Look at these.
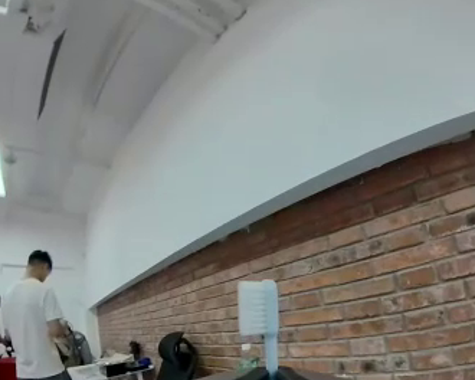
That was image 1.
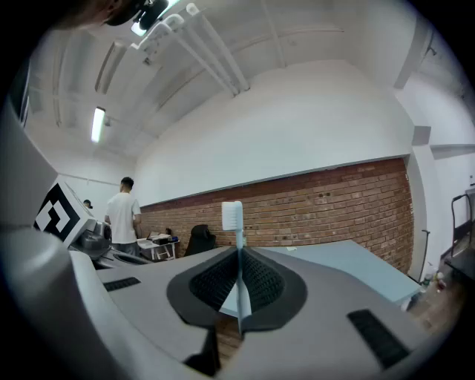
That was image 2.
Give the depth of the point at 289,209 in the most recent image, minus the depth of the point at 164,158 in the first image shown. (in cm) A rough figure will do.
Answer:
-48
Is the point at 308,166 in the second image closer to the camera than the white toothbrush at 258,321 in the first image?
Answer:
No
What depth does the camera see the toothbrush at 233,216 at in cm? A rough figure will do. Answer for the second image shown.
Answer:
10
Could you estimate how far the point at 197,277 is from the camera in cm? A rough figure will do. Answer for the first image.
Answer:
116
